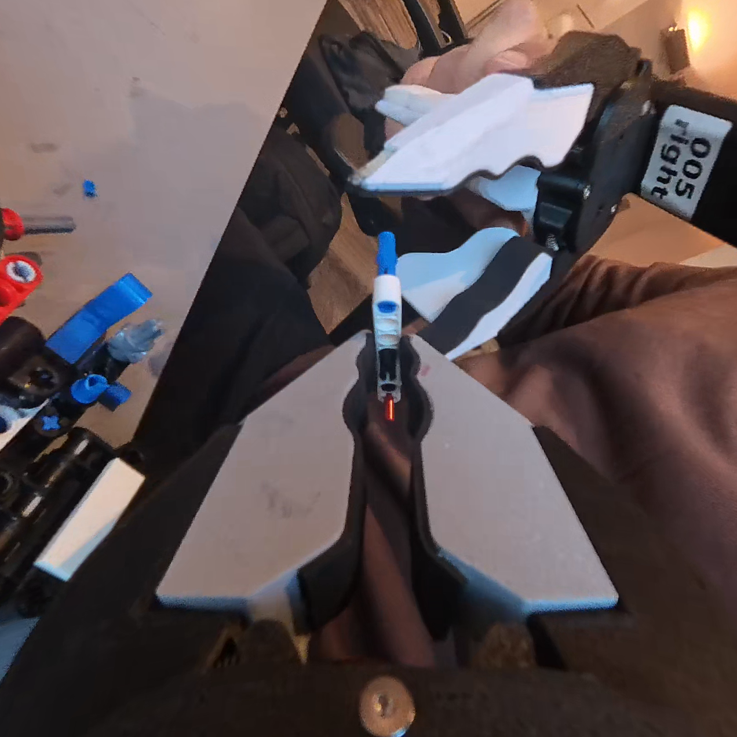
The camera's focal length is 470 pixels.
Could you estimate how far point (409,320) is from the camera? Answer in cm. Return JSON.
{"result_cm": 22.2}
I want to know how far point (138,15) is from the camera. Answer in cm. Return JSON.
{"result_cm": 20.9}
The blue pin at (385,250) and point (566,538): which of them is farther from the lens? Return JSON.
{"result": "blue pin at (385,250)"}
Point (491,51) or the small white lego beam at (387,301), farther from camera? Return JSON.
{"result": "point (491,51)"}
